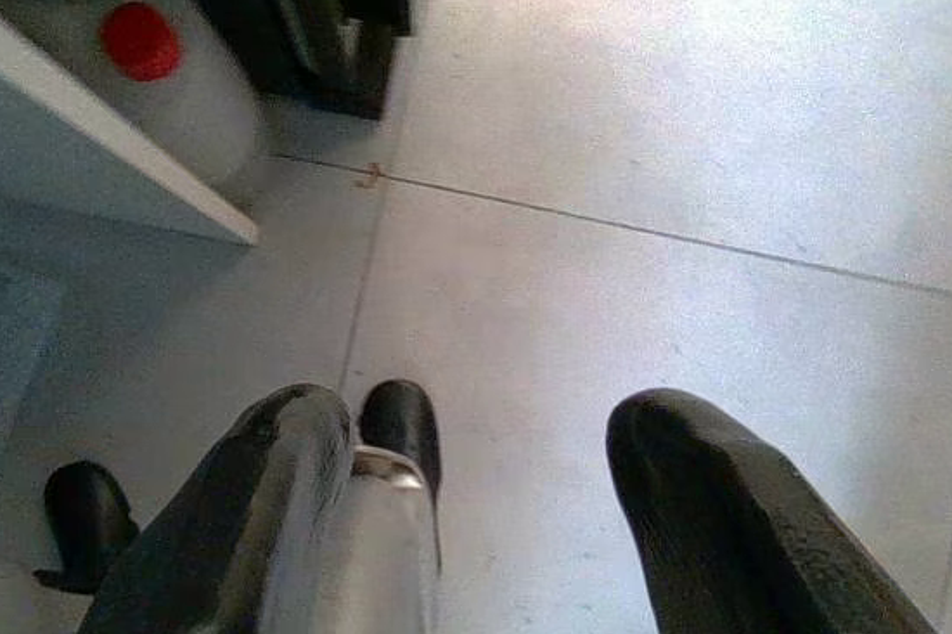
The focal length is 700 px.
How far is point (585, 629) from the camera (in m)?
0.626
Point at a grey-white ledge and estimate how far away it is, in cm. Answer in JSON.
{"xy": [23, 113], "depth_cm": 31.8}
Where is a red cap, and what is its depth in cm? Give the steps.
Pixel: (149, 73)
Edges: (115, 64), (166, 19)
Size in pixels = sqrt((166 - 115)^2 + (64 - 19)^2) = 68 px
Real size ≈ 4.1 cm
Distance = focal length * real size / size in pixels = 700 * 4.1 / 68 = 42.2 cm
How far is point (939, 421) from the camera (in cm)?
63.2
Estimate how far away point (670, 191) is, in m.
0.636
